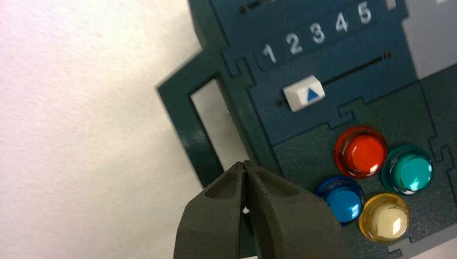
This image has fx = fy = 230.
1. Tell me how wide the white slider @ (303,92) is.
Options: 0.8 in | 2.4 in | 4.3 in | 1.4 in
0.8 in
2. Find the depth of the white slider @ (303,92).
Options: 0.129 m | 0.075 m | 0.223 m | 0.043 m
0.129 m
